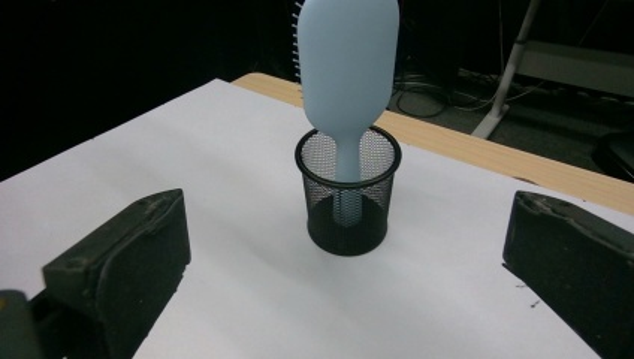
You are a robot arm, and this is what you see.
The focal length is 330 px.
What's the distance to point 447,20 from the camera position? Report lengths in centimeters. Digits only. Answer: 155.2
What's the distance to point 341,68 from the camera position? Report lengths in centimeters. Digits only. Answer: 21.9
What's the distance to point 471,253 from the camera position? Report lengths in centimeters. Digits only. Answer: 30.8
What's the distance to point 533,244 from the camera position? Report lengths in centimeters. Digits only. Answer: 7.8
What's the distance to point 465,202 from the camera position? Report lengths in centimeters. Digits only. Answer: 35.6
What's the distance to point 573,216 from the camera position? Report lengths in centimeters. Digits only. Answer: 7.0
